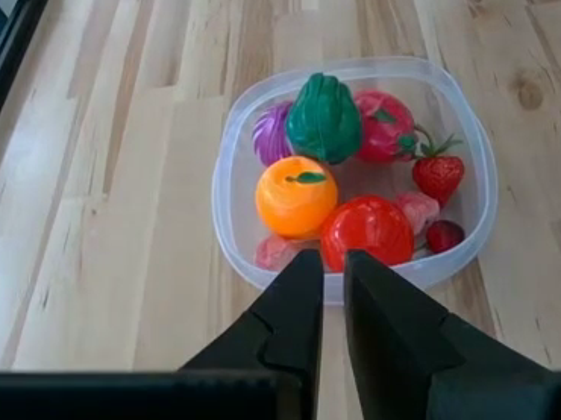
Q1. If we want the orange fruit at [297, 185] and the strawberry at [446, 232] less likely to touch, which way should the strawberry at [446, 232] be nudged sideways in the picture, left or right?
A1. right

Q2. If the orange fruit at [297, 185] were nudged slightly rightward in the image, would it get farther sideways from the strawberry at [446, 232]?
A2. no

